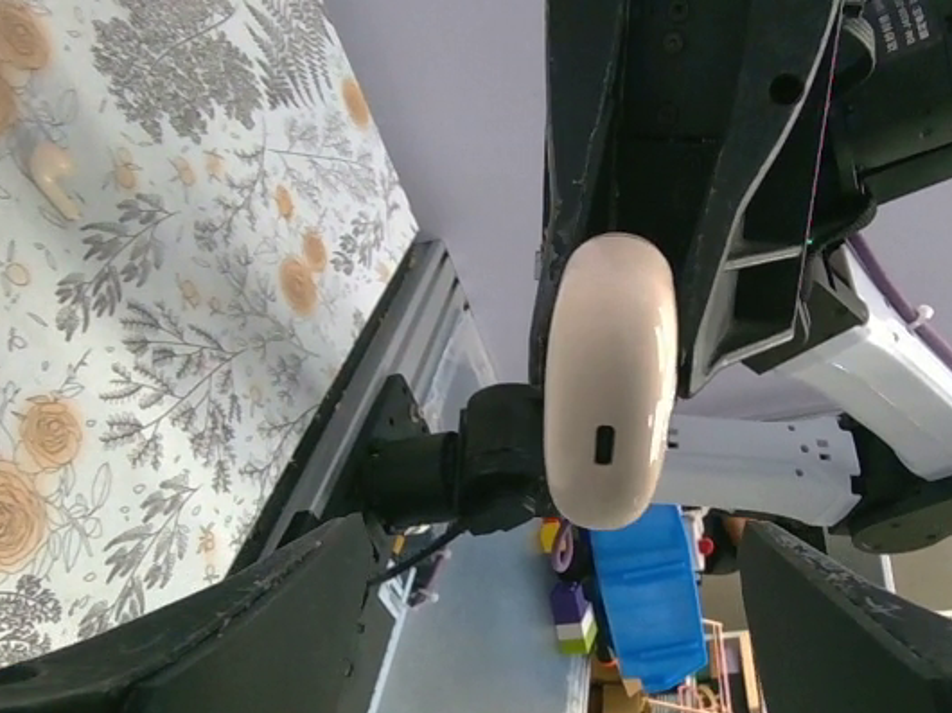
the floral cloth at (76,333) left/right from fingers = Left by 20.6 centimeters.
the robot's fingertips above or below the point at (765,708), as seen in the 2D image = Above.
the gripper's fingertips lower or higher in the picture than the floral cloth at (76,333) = Lower.
